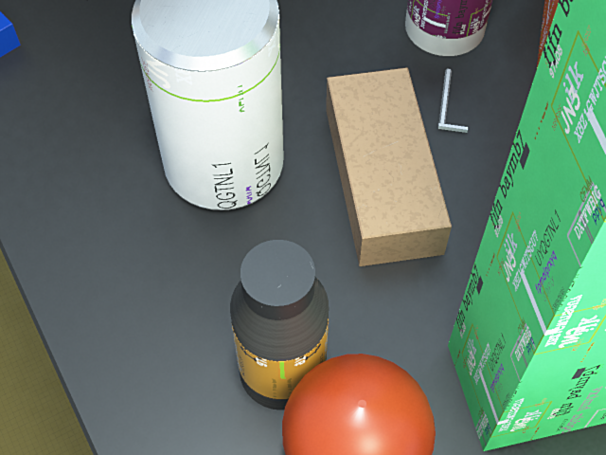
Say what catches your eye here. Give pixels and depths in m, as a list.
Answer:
- bottle [277, 320]: 0.383 m
- can [214, 96]: 0.423 m

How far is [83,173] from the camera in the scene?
20.58 inches

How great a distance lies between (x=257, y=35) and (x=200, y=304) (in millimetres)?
144

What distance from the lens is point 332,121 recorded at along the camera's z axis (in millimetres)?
521

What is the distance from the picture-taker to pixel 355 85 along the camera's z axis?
1.693 ft

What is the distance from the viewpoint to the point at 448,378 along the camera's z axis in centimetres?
46.1

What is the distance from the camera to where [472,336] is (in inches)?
16.55

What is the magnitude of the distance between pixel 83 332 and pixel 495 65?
0.283 meters

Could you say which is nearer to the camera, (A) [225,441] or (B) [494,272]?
(B) [494,272]

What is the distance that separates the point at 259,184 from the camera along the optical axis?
19.60 inches

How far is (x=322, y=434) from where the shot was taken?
38.4 cm

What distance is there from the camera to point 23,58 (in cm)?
56.5

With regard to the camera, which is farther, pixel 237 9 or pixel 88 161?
pixel 88 161

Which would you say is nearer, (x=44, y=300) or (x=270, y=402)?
(x=270, y=402)

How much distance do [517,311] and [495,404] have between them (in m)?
0.069

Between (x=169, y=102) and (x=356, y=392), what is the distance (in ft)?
0.518

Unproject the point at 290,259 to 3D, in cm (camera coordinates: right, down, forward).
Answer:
(-0.5, 1.3, 38.0)

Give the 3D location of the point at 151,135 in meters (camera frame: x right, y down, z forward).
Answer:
(-0.086, -0.052, 0.536)
